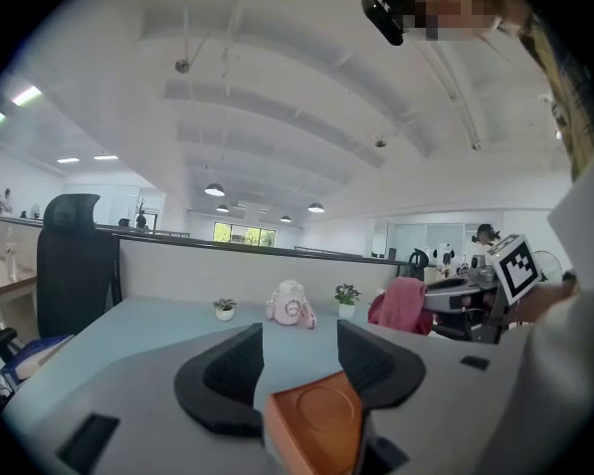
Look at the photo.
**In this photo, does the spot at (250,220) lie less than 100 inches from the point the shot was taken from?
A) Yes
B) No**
B

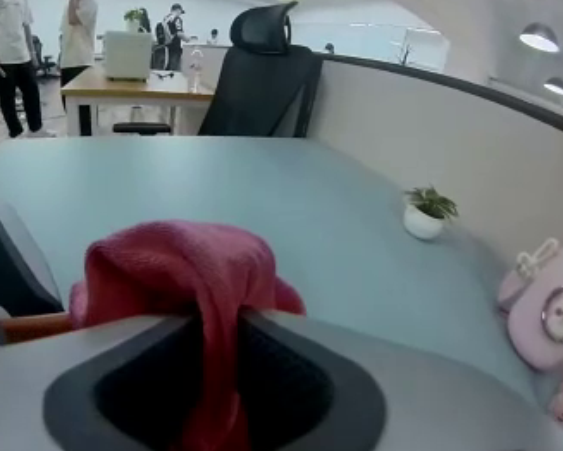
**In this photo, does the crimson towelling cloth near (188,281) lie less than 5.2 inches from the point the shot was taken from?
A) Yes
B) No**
A

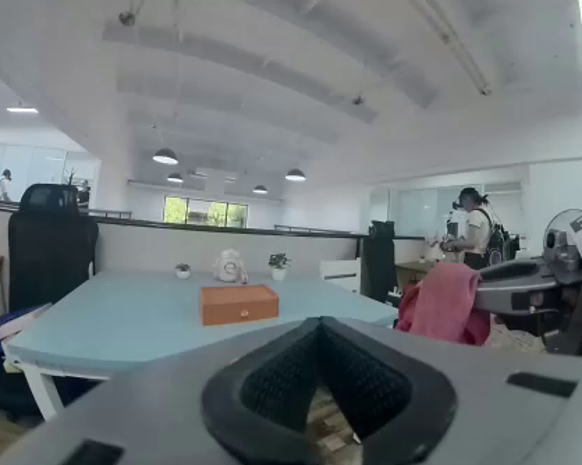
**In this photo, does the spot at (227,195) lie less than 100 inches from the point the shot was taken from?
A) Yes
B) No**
B

